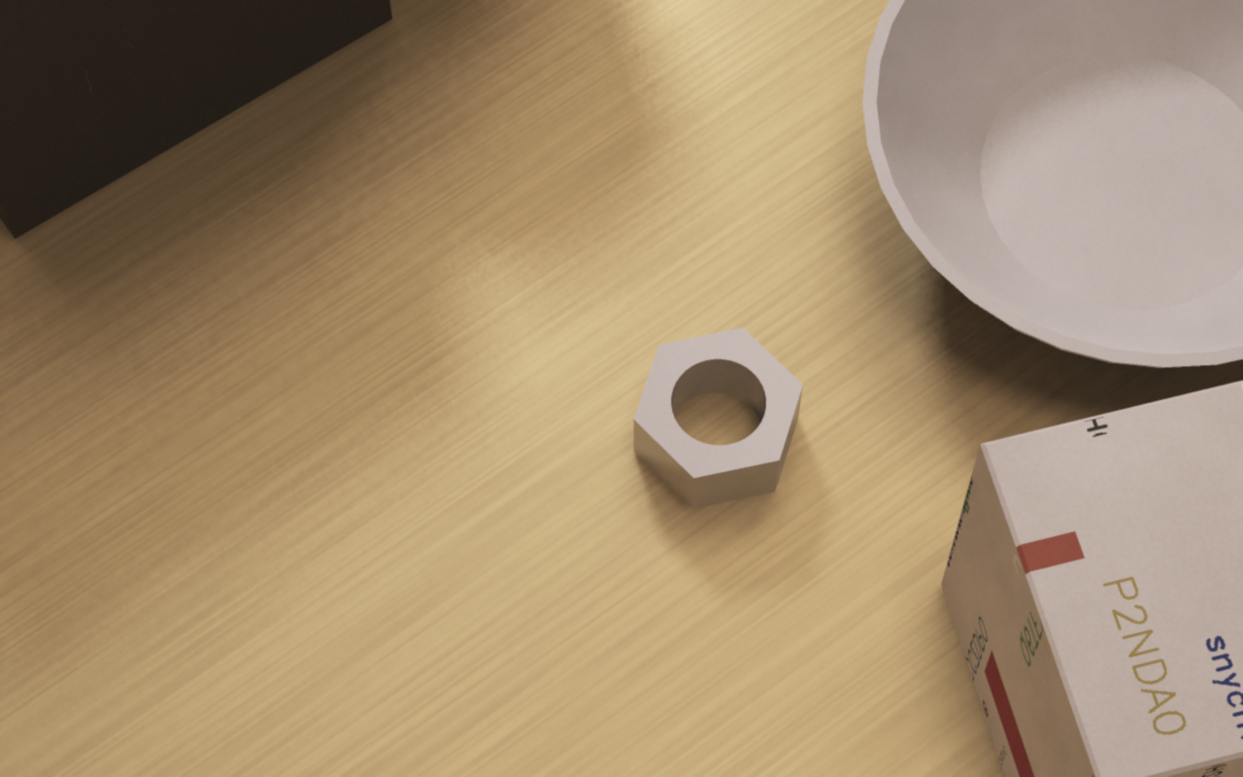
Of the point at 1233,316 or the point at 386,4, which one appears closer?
the point at 1233,316

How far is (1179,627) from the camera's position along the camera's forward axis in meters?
0.51

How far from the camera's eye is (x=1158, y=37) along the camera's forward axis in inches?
25.36

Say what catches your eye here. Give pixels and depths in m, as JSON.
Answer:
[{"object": "nut", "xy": [725, 374], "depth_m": 0.604}]

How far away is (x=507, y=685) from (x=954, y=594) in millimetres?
95

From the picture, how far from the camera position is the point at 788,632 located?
0.59 metres

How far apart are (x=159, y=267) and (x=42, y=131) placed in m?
0.04

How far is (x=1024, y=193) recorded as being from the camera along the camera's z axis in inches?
24.80

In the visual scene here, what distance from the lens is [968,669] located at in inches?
23.05

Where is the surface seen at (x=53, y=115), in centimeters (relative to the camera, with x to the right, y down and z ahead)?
(-12.2, -5.9, 60.0)

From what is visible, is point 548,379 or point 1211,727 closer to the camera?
point 1211,727

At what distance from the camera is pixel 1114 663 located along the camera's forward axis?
1.666 ft

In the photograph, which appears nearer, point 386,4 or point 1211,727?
point 1211,727

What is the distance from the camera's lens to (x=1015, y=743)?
0.56 meters

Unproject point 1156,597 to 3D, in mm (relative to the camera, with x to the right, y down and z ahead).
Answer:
(98, 38, 513)

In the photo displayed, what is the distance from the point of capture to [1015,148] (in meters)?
0.64

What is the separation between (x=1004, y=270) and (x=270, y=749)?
0.626 feet

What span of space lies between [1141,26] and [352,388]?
0.20 meters
